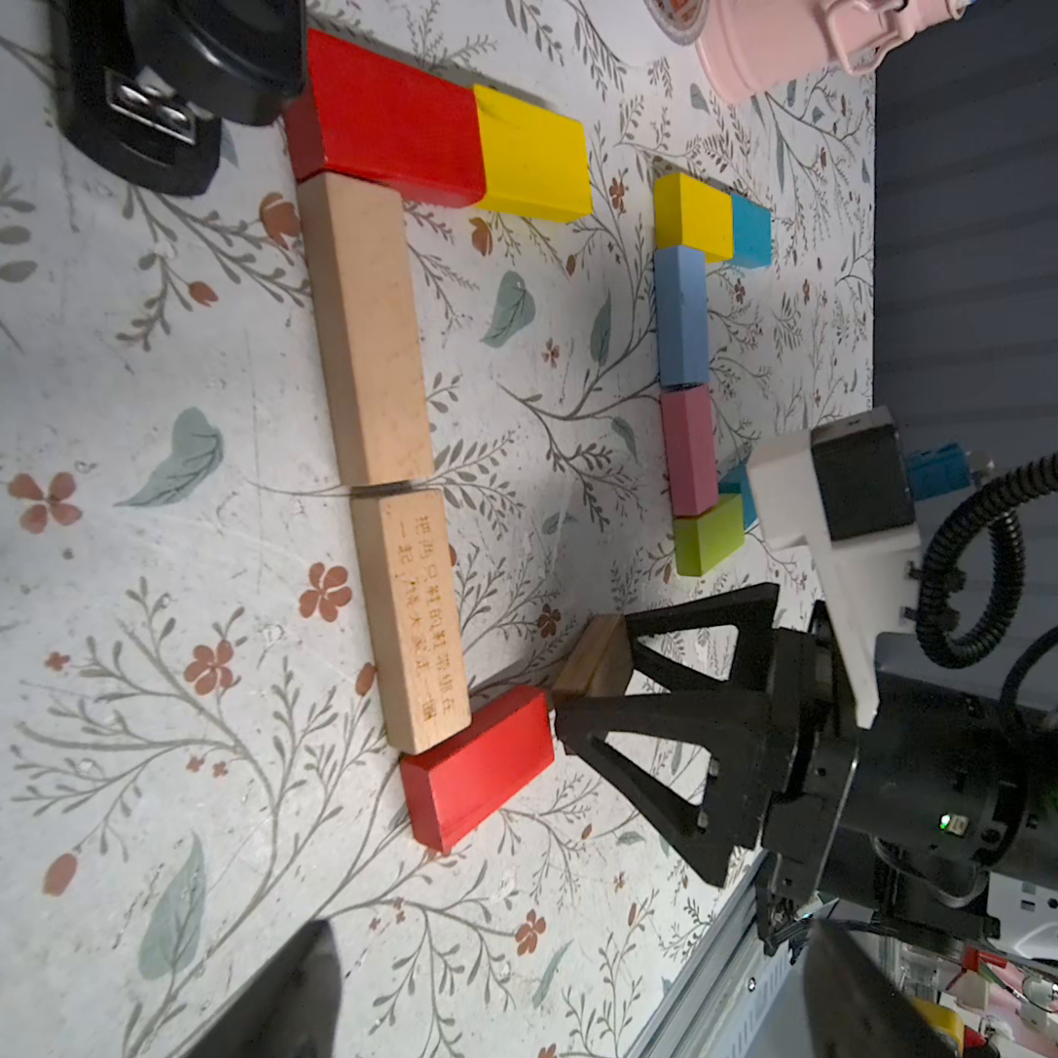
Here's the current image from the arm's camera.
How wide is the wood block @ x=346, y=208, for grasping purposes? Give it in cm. 3 centimeters
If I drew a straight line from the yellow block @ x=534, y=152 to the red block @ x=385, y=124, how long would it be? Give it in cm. 6 centimeters
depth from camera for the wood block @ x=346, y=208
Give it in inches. 7 inches
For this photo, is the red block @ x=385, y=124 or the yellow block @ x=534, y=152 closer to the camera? the red block
